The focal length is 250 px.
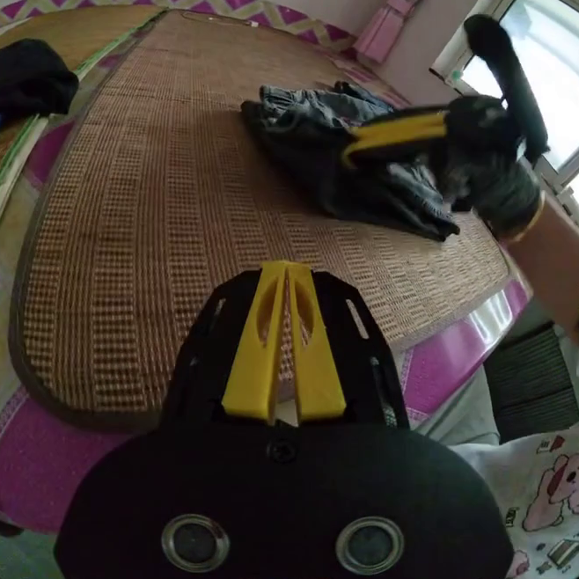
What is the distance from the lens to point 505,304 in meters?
0.47

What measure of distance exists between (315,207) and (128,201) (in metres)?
0.24

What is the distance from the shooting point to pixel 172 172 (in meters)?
0.26

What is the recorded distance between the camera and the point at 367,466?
0.05 meters

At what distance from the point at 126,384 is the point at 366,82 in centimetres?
165.2

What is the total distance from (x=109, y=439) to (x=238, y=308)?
0.16 meters

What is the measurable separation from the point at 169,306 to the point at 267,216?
158mm

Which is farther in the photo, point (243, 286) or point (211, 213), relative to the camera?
point (211, 213)

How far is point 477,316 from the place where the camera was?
1.289ft

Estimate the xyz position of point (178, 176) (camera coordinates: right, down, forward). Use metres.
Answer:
(-0.137, -0.134, 0.265)

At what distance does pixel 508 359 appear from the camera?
3.357 feet

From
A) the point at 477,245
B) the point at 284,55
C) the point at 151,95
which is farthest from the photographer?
the point at 284,55

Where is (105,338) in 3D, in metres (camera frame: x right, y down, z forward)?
(-0.148, 0.043, 0.168)

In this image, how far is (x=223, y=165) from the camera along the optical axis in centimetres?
30.1

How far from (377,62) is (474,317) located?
2.08m

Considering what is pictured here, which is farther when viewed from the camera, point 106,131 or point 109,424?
point 106,131

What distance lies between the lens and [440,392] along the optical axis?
11.39 inches

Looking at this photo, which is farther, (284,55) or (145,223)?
(284,55)

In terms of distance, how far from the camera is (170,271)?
0.711 feet

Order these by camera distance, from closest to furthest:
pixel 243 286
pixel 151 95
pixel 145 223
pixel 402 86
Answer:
pixel 243 286, pixel 145 223, pixel 151 95, pixel 402 86

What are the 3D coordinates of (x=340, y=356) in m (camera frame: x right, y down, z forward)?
(0.016, 0.022, 0.078)

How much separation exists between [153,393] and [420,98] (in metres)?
1.98

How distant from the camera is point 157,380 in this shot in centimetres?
17.3
